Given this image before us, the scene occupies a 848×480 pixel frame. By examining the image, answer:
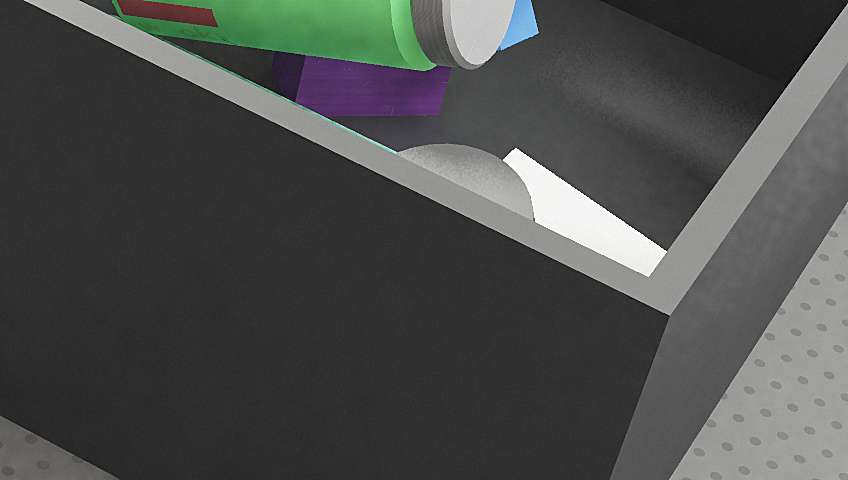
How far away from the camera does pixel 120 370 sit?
0.862m

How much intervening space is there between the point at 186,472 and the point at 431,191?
0.161 m

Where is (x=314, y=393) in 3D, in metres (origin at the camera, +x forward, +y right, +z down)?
(0.827, -0.035, 0.049)

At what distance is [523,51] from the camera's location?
44.53 inches

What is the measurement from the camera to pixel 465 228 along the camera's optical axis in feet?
2.511

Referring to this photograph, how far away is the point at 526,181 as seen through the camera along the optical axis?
927 millimetres

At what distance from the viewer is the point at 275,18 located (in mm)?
904

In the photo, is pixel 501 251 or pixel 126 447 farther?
pixel 126 447

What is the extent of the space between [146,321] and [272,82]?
249 millimetres

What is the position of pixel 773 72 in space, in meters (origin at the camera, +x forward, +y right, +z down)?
(1.154, 0.155, -0.074)

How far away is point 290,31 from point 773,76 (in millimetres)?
320

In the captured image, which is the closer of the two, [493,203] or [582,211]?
[493,203]

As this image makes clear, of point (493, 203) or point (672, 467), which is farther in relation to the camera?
point (672, 467)

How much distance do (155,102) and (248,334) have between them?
0.273 ft

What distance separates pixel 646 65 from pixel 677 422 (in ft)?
0.949

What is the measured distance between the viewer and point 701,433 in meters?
0.972

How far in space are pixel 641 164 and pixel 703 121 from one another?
0.159 feet

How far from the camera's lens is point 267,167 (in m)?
0.787

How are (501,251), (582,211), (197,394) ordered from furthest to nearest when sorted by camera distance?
(582,211) > (197,394) > (501,251)

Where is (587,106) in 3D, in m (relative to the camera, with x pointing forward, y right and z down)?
(1.110, 0.070, -0.057)

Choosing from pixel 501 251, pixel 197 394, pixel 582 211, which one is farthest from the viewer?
pixel 582 211

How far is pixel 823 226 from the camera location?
105.3cm

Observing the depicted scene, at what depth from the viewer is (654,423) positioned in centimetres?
83.1
